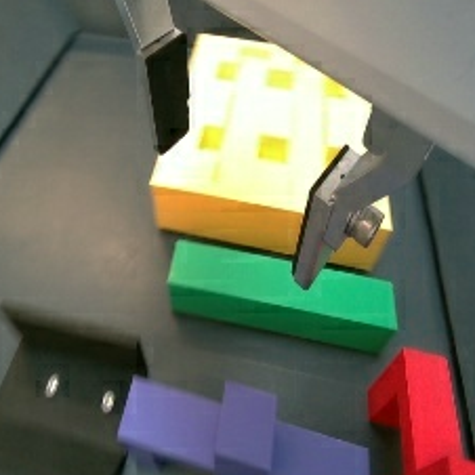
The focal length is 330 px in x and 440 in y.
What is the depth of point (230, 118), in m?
0.371
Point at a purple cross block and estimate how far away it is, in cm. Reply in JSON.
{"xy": [246, 419], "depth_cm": 17.8}
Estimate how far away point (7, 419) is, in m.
0.265
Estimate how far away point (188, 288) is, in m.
0.293
